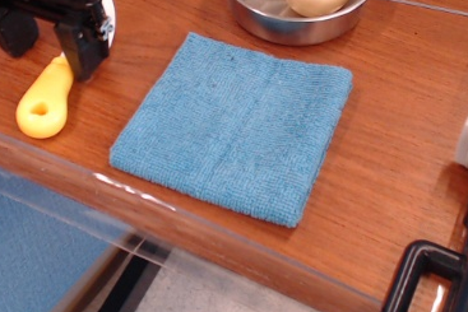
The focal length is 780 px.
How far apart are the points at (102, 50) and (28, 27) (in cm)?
5.7
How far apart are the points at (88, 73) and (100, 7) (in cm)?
4.1
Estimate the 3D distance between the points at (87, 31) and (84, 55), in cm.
1.5
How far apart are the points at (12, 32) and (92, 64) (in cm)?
5.8
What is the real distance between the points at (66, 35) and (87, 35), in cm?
1.2
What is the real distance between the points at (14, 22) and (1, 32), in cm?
1.1
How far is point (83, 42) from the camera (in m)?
0.42
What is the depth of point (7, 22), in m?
0.46
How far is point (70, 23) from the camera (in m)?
0.42
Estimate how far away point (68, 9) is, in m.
0.42
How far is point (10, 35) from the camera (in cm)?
47.0
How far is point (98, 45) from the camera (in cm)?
45.4
